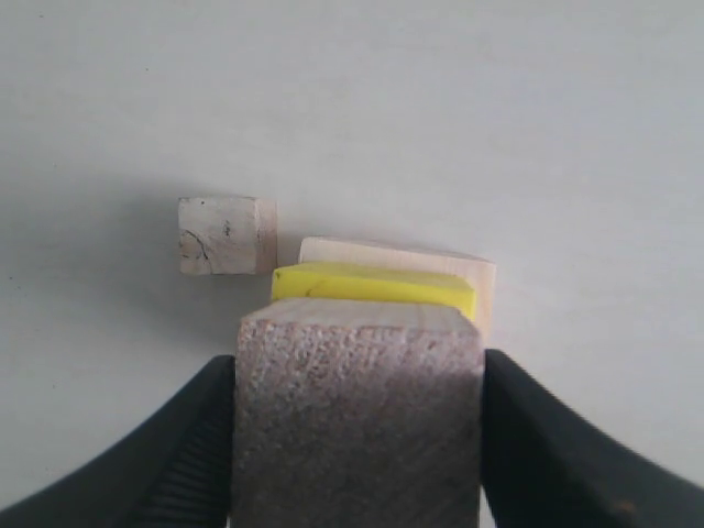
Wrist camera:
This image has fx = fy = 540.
If the frame were rotated by two half-turns, where would the smallest cube near (228, 231) sit relative to the wood cube near (365, 404), right or left? Answer: left
Dragging the mouse pointer from the smallest cube near (228, 231) to the wood cube near (365, 404) in this image, which way would it move, left or right? Answer: right
First claim: the smallest cube near (228, 231) is not nearer the camera than the wood cube near (365, 404). Second claim: the wood cube near (365, 404) is not nearer the camera than the smallest cube near (228, 231). Which is mistaken, the second claim or the first claim? Answer: the second claim
Switching sharp focus from the smallest cube near (228, 231) to the wood cube near (365, 404), should the focus distance move farther or nearer? Answer: nearer
